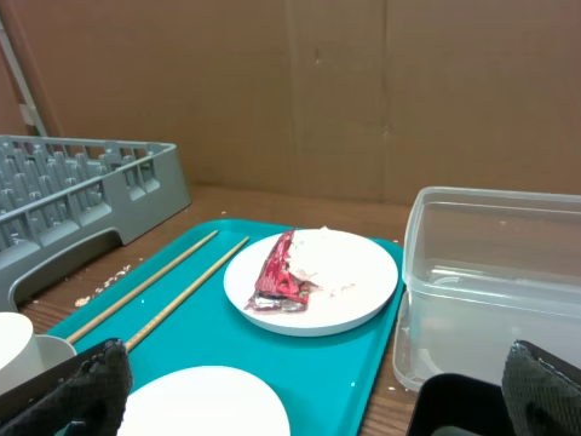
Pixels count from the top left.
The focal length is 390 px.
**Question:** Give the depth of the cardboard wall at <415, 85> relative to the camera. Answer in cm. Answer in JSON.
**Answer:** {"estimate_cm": 53.8}

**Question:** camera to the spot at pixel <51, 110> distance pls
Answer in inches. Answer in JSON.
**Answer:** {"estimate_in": 35.6}

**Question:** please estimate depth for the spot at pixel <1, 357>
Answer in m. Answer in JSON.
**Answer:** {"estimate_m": 0.248}

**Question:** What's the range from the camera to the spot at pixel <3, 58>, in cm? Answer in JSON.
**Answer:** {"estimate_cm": 93.7}

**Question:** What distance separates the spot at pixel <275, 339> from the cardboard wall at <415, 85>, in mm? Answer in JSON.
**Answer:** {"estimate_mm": 394}

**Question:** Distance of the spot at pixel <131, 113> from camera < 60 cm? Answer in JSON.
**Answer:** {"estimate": false}

